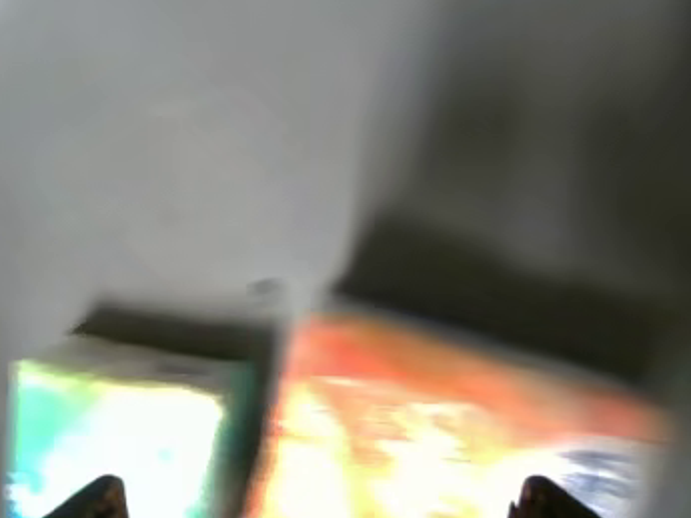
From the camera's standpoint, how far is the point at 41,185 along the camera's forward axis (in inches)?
6.36

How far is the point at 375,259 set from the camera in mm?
152

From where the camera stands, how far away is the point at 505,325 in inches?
5.88

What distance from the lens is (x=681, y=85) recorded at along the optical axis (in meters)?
0.139

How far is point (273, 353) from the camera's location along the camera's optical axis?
0.518ft

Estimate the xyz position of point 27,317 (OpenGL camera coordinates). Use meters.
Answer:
(-0.084, -0.015, -0.167)

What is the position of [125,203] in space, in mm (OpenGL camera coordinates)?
(-55, 14, -159)

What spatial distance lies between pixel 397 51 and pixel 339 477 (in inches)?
3.68

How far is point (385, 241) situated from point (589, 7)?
2.56 inches

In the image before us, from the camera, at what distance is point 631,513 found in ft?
0.487

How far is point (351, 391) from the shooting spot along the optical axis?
134 millimetres

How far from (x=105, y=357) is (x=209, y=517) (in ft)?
0.150

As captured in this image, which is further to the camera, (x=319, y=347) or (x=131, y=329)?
(x=131, y=329)

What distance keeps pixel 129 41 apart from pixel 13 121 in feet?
0.121

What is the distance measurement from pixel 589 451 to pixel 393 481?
1.54 inches

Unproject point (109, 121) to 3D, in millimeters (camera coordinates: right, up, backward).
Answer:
(-58, 34, -157)

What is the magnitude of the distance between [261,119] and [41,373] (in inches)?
3.04

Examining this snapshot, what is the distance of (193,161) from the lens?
0.510ft

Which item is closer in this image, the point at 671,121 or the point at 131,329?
the point at 671,121

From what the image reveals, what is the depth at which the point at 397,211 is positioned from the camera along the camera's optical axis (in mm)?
150

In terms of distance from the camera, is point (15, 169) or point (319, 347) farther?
point (15, 169)
